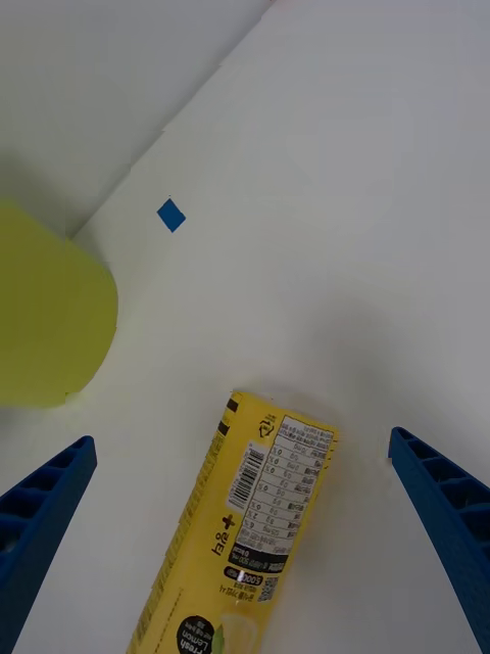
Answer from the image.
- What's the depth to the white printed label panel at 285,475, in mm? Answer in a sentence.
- The camera is 190 mm from the white printed label panel at 285,475.
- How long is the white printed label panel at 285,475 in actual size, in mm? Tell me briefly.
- About 72 mm.
